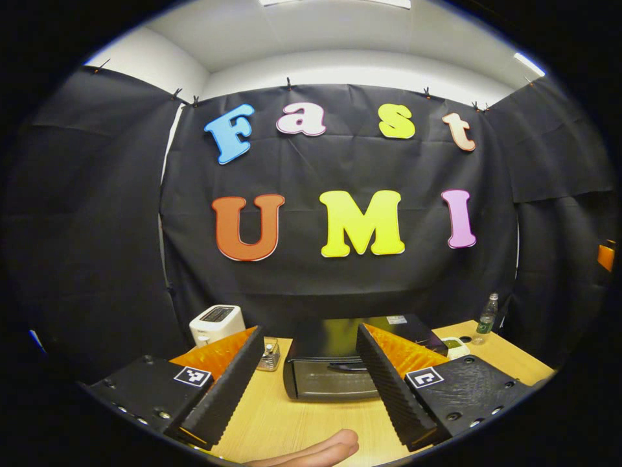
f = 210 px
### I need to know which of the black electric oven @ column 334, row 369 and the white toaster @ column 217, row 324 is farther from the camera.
white toaster

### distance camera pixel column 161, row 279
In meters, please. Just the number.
0.723

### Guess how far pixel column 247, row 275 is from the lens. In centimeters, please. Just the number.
75.6

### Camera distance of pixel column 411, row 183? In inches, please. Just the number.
29.4

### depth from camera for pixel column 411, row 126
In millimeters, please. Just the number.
750

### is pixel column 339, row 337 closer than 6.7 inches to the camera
No.

